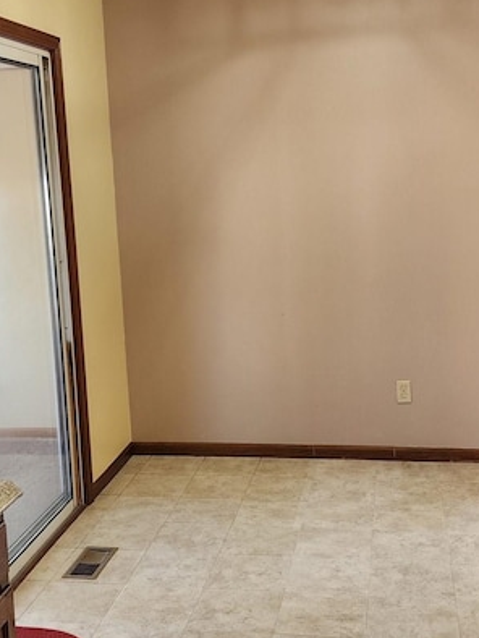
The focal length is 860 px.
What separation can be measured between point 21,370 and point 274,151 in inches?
68.1

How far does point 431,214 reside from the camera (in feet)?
14.0

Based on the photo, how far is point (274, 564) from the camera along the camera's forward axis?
3436 mm

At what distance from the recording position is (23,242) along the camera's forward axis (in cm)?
353

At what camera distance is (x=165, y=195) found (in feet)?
14.7

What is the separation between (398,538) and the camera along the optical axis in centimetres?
364

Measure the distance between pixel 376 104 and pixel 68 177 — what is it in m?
1.55

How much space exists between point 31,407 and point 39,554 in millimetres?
616

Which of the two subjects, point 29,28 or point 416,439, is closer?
point 29,28

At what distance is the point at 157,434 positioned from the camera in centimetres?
473

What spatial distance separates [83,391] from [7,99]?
1.36 meters

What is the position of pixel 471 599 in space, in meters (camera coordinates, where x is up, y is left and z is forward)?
(-1.02, -0.84, 3.11)

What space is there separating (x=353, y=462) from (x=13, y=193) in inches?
88.8

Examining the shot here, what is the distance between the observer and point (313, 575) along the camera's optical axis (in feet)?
10.9

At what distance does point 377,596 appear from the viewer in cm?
315

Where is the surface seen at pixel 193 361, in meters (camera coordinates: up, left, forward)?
(-0.23, 0.25, 4.61)

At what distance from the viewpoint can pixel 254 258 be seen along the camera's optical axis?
14.6ft

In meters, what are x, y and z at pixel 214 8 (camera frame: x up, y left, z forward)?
(1.55, 0.13, 4.30)

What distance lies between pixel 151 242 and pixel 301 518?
1.65 metres

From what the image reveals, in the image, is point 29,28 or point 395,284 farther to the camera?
point 395,284

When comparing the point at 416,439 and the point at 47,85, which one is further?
the point at 416,439
